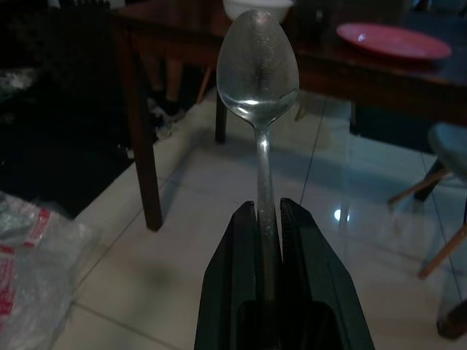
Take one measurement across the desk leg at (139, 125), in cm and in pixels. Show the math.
True span ≈ 5.1 cm
Edge pixels: (129, 128), (149, 124)
Apparent span = √((149 - 129)² + (128 - 124)²) = 20 px
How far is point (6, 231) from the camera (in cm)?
84.2
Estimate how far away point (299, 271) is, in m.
0.071
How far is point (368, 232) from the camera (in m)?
1.039
